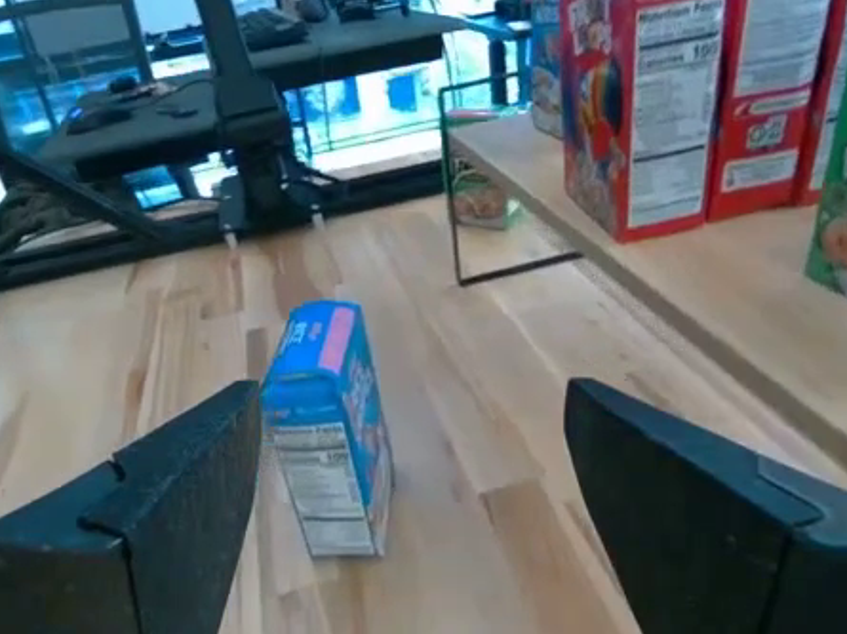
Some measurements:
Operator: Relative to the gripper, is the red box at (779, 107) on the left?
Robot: no
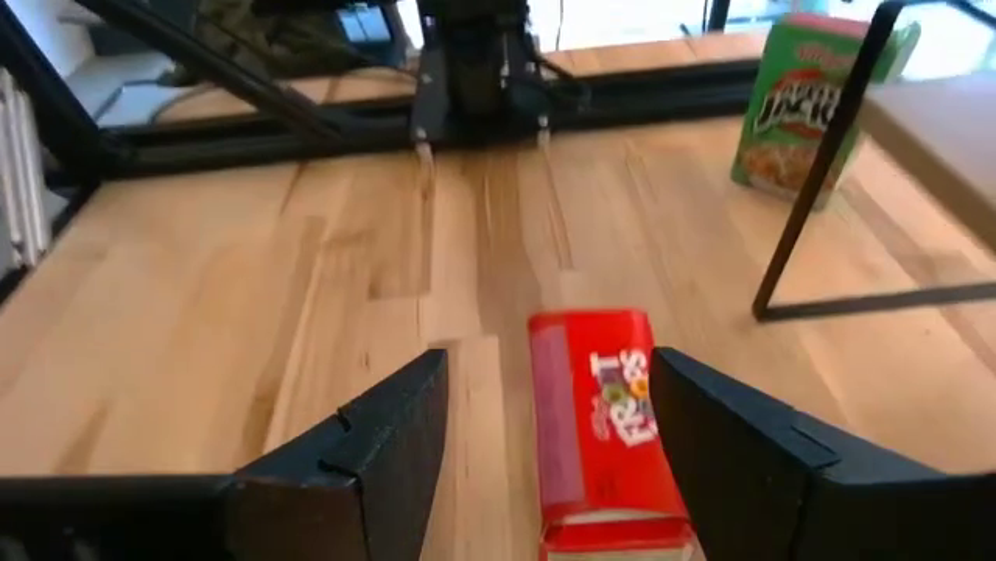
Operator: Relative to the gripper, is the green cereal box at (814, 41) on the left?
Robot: no
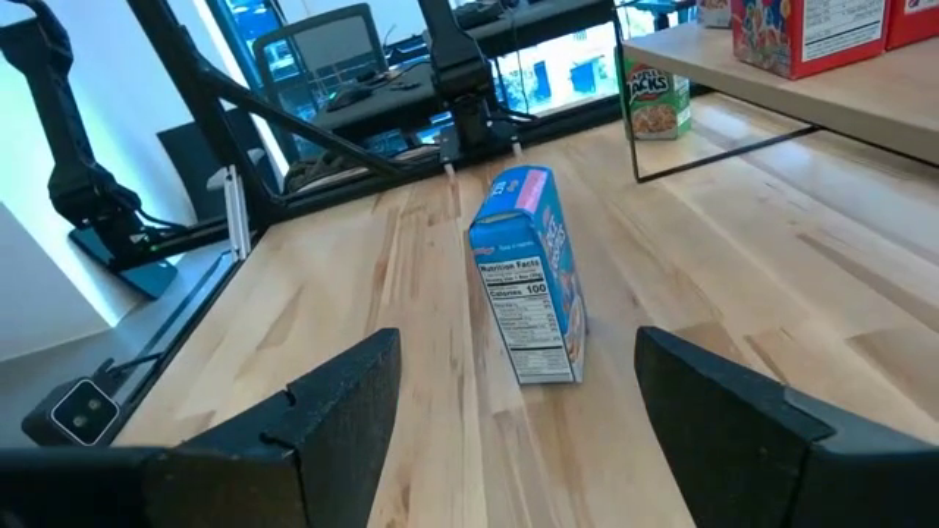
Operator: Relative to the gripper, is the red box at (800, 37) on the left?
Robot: no
